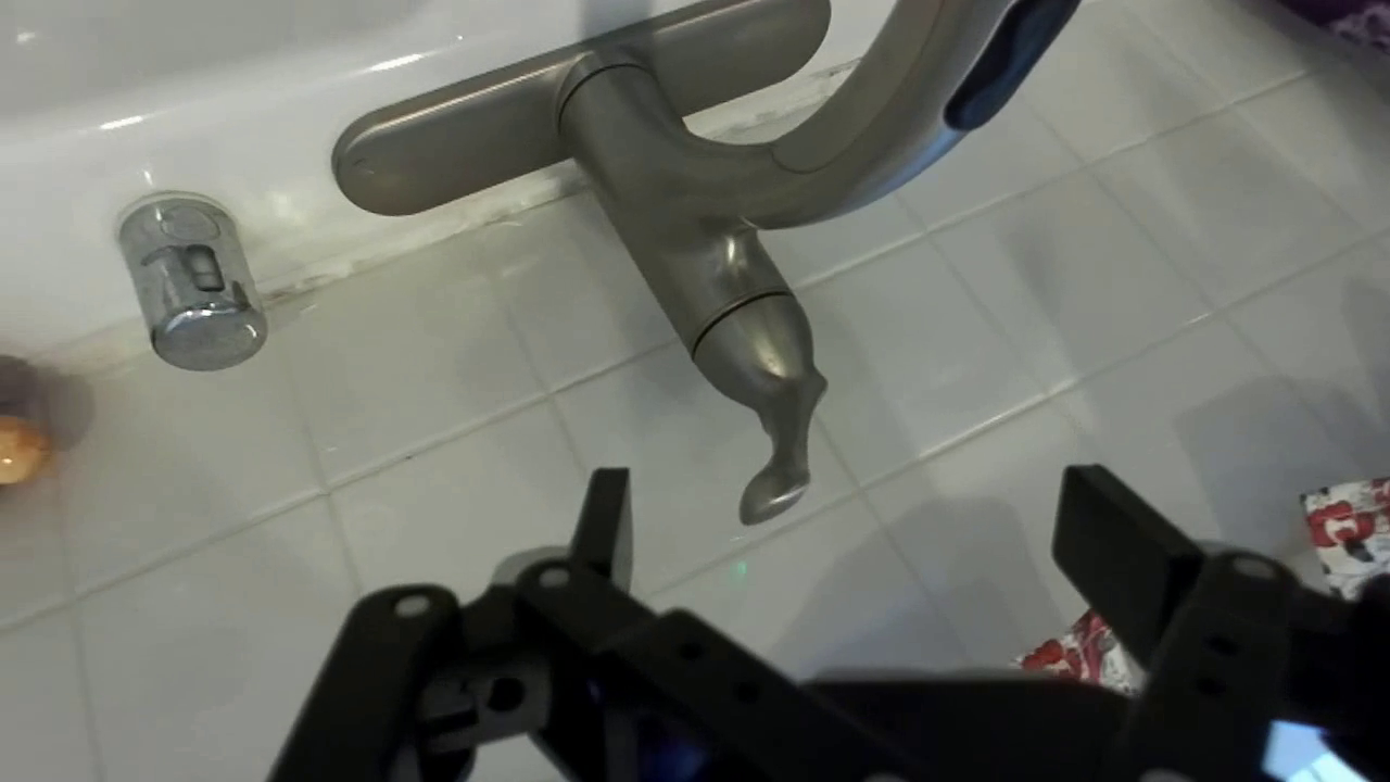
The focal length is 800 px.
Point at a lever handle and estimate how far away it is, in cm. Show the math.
Pixel: (755, 351)
Edge pixels: (741, 305), (798, 500)
Span in pixels = √((798 − 741)² + (500 − 305)²) = 203 px
True span ≈ 8.1 cm
Distance from the camera = focal length × true span / span in pixels = 800 × 8.1 / 203 = 31.9 cm
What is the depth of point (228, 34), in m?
0.300
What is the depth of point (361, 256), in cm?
41.9
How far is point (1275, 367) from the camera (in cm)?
40.0
